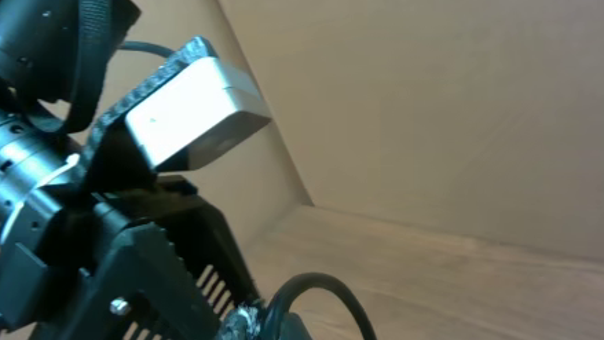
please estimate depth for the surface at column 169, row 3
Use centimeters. 97.5cm
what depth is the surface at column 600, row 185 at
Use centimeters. 57.9cm
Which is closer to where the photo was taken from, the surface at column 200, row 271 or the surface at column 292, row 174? The surface at column 200, row 271
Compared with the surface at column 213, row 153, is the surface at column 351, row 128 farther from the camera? Yep
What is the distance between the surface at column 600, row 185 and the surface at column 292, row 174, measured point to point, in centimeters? 71.4cm
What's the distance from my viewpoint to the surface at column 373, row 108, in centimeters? 78.3cm
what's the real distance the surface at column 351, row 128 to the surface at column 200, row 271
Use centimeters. 68.2cm
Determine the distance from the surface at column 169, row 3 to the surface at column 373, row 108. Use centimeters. 53.0cm
